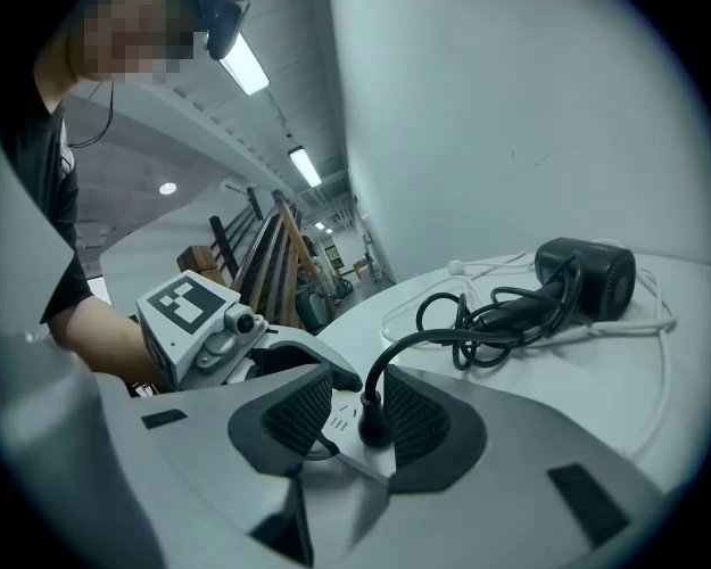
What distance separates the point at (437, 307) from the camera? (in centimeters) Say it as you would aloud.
twenty-nine centimetres

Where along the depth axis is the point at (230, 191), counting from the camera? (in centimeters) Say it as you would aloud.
three hundred twelve centimetres

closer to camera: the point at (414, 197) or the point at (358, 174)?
the point at (414, 197)

